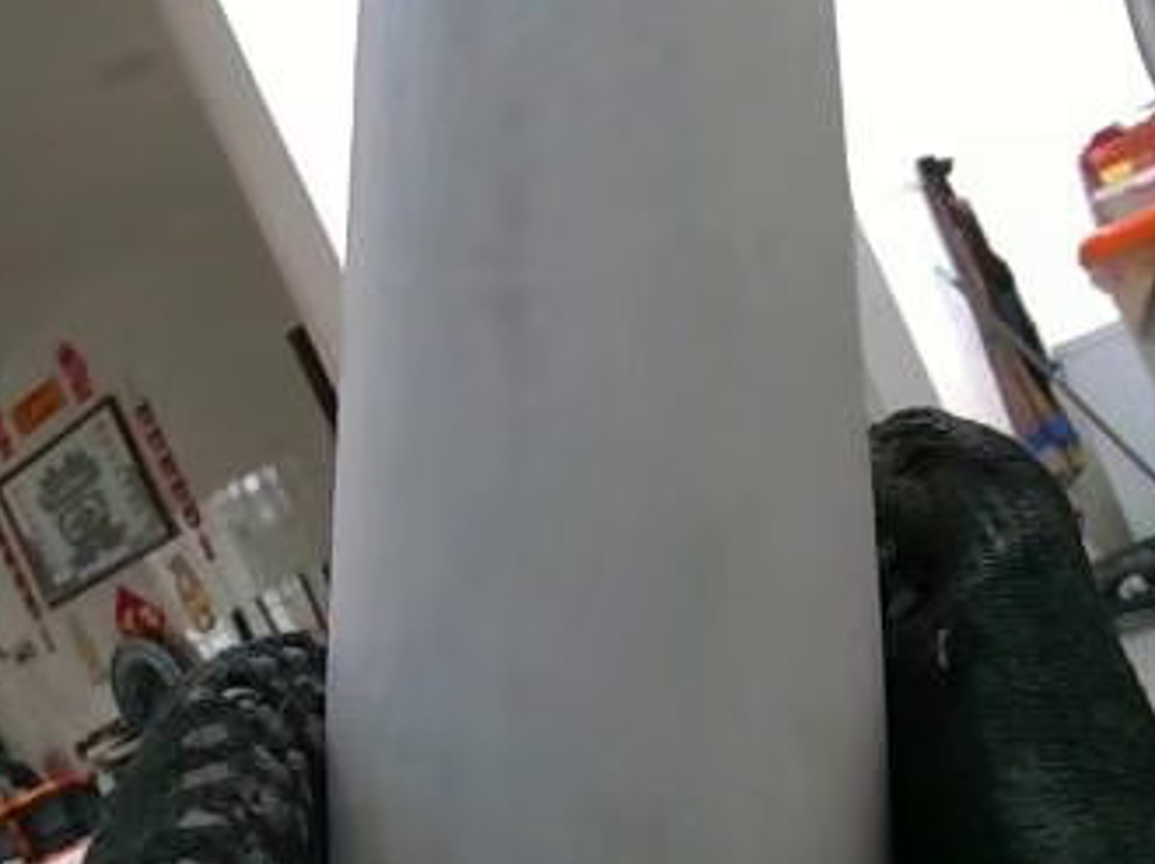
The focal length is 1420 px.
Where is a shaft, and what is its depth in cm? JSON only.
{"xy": [614, 638], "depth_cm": 6.8}
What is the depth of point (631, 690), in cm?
6.8
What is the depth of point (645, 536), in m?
0.069
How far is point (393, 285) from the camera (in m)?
0.076
